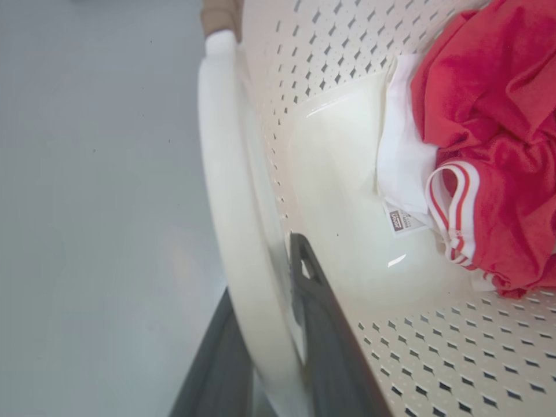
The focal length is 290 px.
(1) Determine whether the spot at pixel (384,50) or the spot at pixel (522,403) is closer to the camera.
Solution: the spot at pixel (522,403)
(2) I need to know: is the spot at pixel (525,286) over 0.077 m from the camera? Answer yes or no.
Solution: yes
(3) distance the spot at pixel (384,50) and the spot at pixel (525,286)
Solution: 0.179 m
